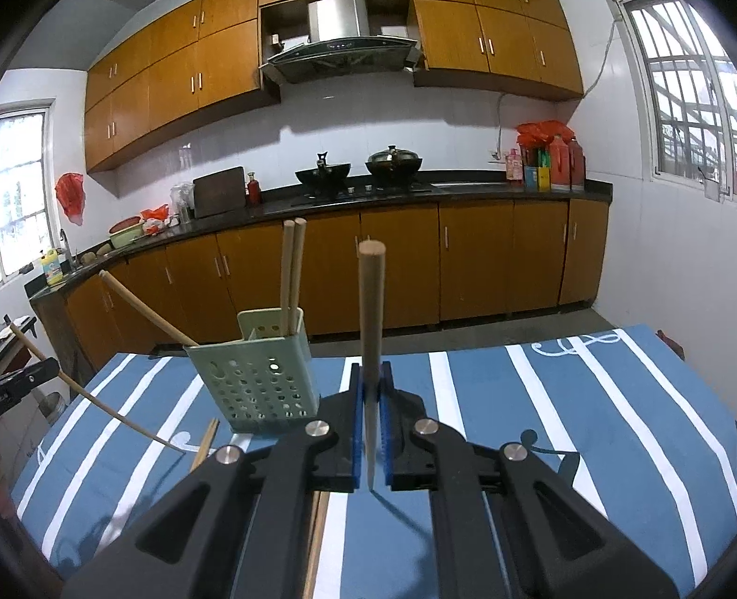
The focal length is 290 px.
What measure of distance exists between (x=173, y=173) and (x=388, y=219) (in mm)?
1695

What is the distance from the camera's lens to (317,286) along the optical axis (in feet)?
4.820

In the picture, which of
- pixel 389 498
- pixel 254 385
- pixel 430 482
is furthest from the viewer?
pixel 254 385

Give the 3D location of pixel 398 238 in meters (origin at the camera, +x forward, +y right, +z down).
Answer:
(1.367, 0.142, -0.293)

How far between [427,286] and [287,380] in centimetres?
126.8

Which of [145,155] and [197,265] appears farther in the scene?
[145,155]

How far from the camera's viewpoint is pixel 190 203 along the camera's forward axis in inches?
67.23

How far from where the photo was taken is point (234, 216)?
4.725 ft

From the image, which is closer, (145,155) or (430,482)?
(430,482)

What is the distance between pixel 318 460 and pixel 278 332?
0.876 feet

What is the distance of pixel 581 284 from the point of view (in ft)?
4.839

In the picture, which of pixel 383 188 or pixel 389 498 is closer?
pixel 389 498

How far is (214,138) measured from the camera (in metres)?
1.586

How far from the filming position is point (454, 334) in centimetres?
156.2

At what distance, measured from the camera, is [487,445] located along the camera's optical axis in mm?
275

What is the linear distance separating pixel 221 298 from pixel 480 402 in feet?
4.941

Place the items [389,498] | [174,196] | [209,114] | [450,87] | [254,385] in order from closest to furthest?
[389,498], [254,385], [209,114], [450,87], [174,196]

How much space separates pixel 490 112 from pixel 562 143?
21.43 inches

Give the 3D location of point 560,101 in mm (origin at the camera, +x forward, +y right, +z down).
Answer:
(1377, 1395, -1450)

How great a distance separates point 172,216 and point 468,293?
2.082 metres

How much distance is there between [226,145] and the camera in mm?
1617

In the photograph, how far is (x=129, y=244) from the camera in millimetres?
1494

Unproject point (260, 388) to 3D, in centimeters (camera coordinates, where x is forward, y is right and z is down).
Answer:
(28.8, -11.8, 9.6)
